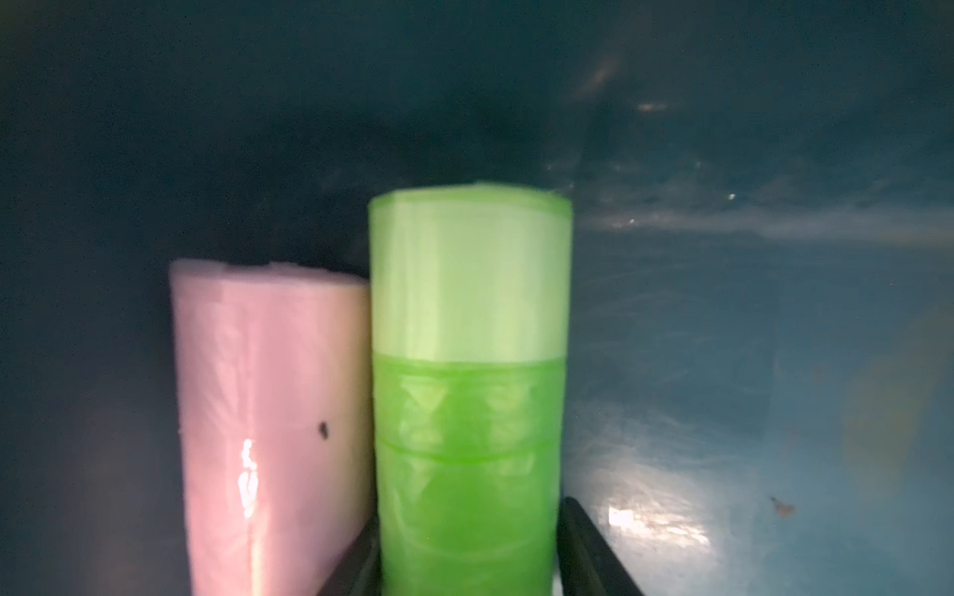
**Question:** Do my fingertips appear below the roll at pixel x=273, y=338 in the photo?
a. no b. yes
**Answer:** b

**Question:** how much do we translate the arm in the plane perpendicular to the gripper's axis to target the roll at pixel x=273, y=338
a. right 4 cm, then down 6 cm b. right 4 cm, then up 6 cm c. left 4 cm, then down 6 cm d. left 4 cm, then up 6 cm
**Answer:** d

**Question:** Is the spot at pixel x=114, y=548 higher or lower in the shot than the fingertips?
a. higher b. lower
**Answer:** b

